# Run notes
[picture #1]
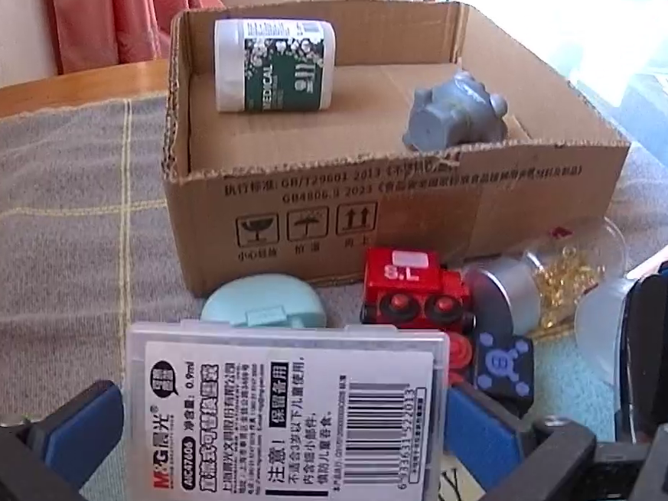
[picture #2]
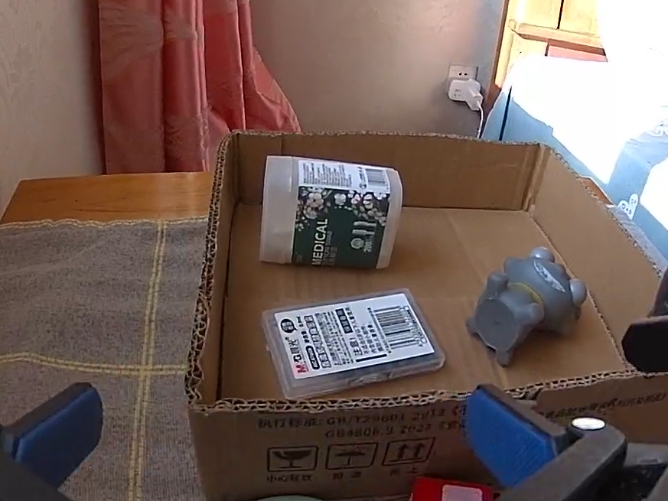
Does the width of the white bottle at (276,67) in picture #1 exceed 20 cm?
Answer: No.
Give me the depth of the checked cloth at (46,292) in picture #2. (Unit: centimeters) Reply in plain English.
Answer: From where the picture was taken, the checked cloth at (46,292) in picture #2 is about 34.4 cm away.
